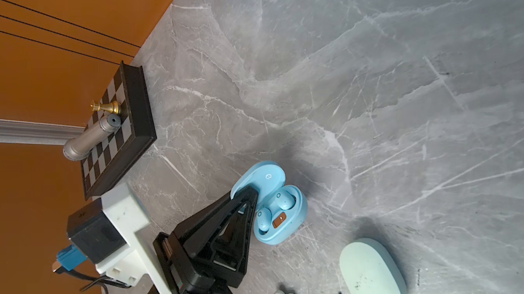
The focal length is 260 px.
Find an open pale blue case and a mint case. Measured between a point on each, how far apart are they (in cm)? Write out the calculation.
Open pale blue case: pixel (271, 237), depth ≈ 23.7 cm
Mint case: pixel (371, 278), depth ≈ 20.7 cm
Difference across the image ≈ 8.3 cm
Depth difference = 23.7 − 20.7 = 3.0 cm
Straight-line distance = √(difference across the image² + depth difference²) = √(8.3² + 3.0²) = 8.8 cm
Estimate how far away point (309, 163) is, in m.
0.276
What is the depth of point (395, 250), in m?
0.222
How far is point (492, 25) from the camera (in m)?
0.182
